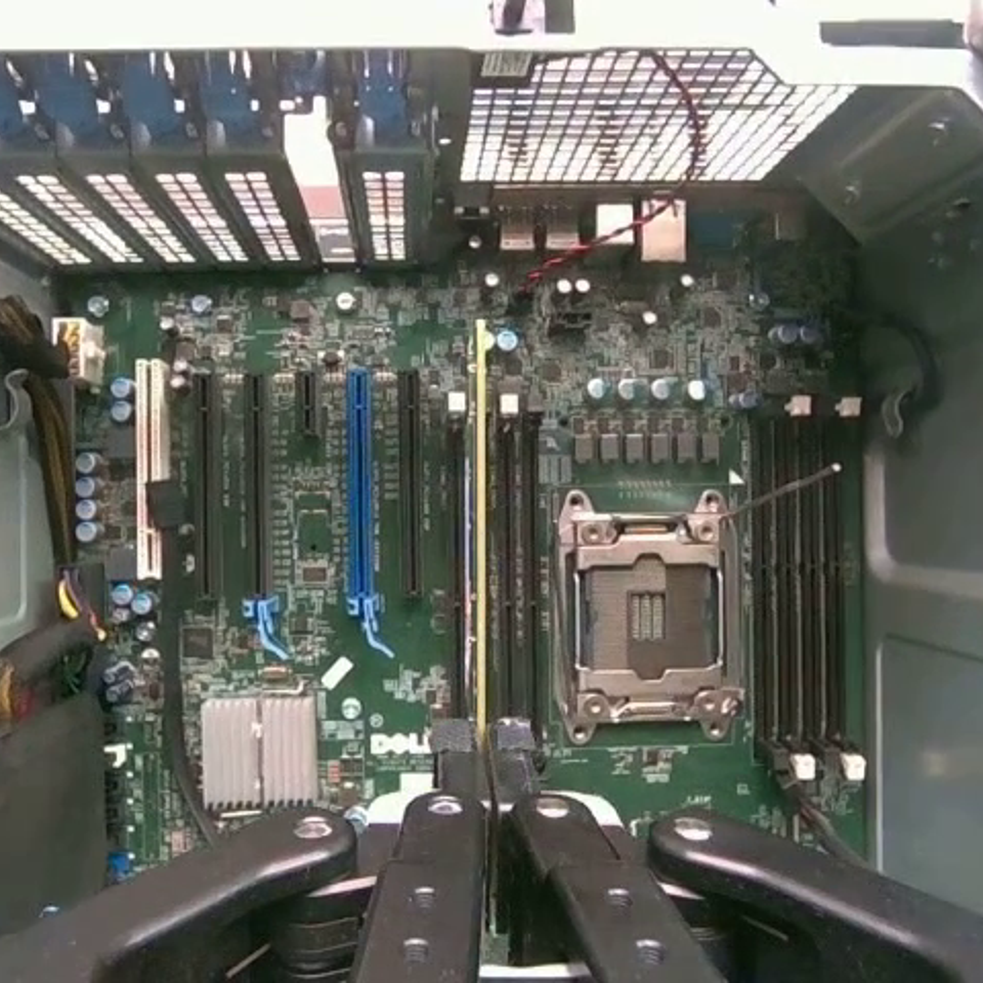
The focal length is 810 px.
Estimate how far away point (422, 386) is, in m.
0.329
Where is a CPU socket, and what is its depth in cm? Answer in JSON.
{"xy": [648, 599], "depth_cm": 32.7}
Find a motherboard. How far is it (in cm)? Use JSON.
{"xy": [556, 502], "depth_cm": 32.8}
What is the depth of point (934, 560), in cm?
29.5
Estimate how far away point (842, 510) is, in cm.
33.3
